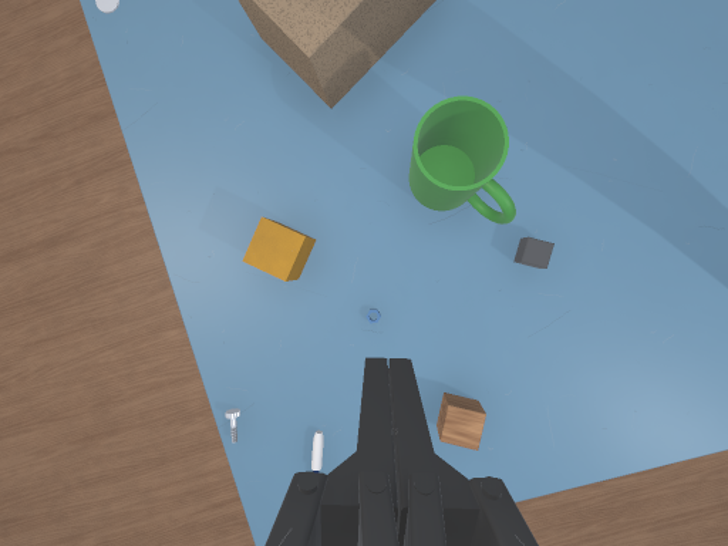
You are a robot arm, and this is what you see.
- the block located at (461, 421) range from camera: 33 cm
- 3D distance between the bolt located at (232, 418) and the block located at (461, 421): 23 cm
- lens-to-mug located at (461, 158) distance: 35 cm
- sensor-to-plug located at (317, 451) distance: 37 cm
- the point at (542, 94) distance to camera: 35 cm
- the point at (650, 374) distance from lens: 35 cm
